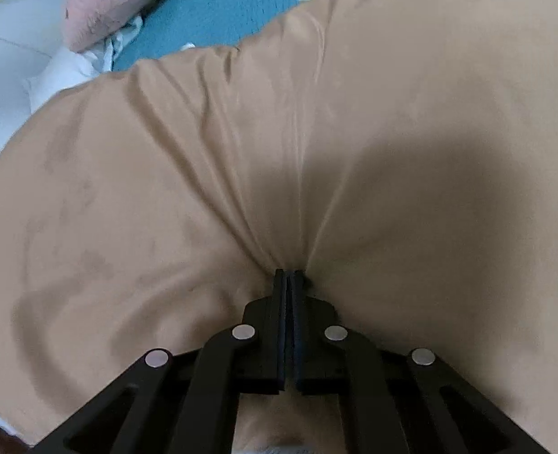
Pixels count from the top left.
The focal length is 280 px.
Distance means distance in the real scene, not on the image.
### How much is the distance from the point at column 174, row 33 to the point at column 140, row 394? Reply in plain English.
Estimated: 40.3 centimeters.

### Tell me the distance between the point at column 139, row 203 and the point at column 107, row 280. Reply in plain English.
Roughly 4.5 centimeters in a straight line.

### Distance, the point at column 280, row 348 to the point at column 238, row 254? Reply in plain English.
Estimated: 5.6 centimeters.

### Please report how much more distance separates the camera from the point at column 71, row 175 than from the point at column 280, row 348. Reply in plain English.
Estimated 5.7 centimeters.

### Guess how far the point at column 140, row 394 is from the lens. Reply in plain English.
The depth is 5.3 centimeters.

